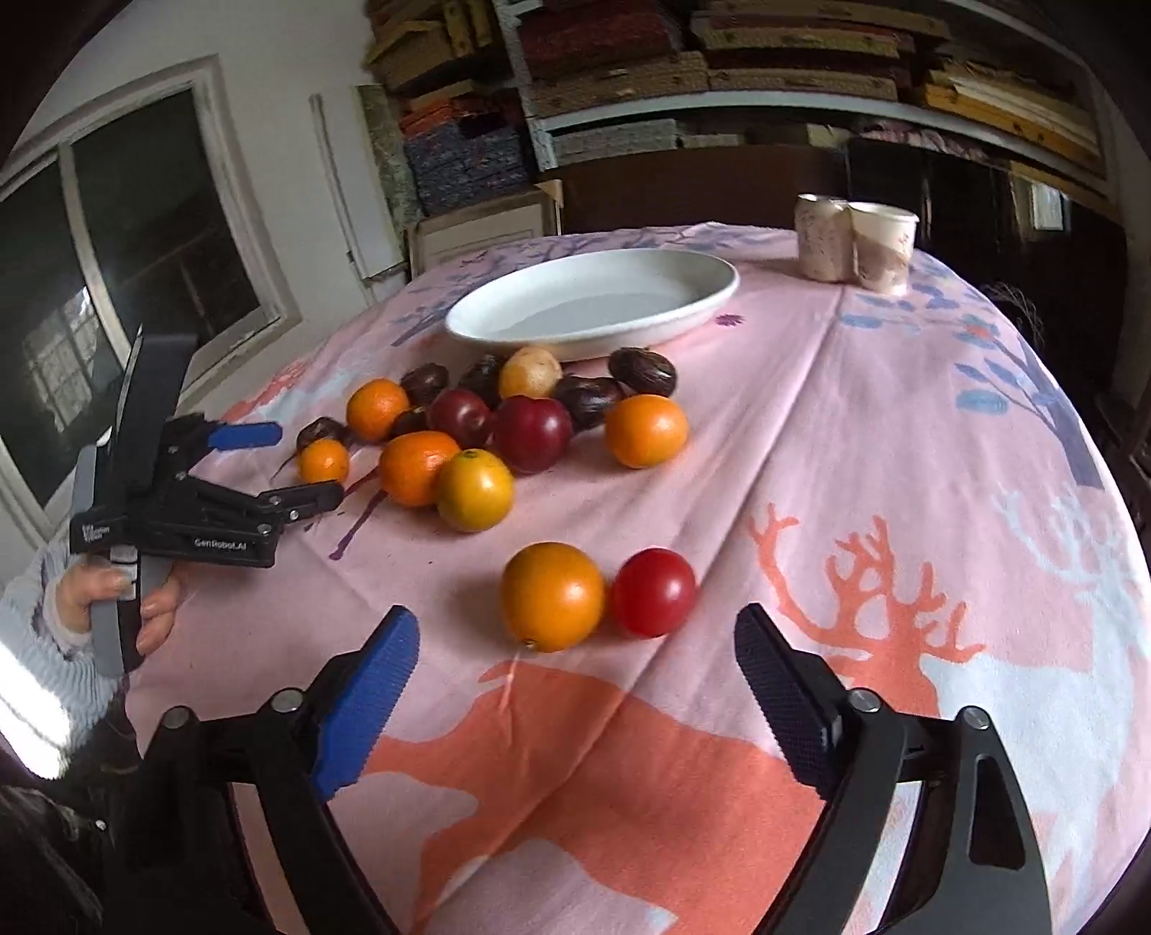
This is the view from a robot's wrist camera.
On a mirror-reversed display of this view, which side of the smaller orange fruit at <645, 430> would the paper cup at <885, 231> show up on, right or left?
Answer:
Left
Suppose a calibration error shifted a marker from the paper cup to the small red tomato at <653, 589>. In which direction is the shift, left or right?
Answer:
Left
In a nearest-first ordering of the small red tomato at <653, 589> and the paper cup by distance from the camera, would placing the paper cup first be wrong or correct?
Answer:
Wrong
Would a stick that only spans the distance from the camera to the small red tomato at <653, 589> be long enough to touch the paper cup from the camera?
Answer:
No
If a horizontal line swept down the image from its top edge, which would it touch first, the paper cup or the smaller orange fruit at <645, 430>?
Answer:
The paper cup
